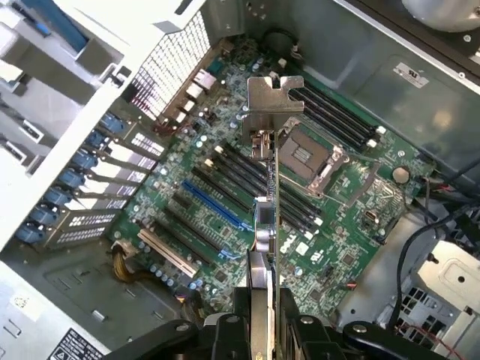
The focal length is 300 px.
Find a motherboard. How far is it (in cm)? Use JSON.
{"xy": [352, 175], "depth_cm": 36.2}
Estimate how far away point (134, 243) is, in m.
0.375
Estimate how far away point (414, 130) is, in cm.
33.2
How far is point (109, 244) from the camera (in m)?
0.377
